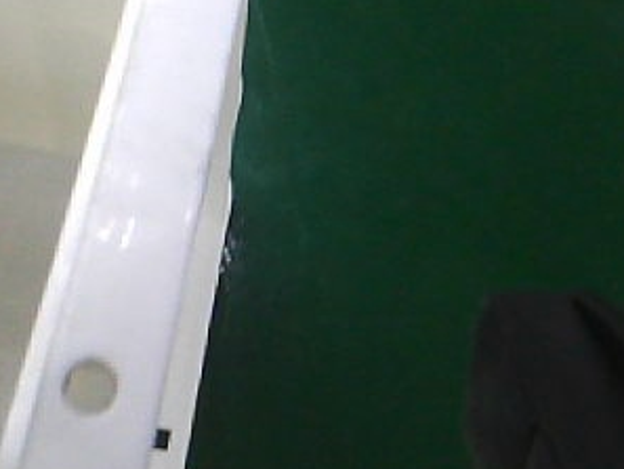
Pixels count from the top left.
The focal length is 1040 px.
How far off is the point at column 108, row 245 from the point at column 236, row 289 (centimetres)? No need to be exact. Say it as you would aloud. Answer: twenty-six centimetres
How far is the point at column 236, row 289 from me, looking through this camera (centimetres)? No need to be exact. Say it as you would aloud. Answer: thirty-eight centimetres
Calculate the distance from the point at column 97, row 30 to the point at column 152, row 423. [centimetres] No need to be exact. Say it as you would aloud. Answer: nineteen centimetres
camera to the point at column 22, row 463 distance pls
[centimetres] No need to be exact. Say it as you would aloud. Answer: eleven centimetres
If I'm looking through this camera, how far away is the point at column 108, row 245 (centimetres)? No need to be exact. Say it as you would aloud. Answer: thirteen centimetres
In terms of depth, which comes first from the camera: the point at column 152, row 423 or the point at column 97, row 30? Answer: the point at column 152, row 423
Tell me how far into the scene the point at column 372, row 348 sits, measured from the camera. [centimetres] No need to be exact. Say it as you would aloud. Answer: thirty-eight centimetres
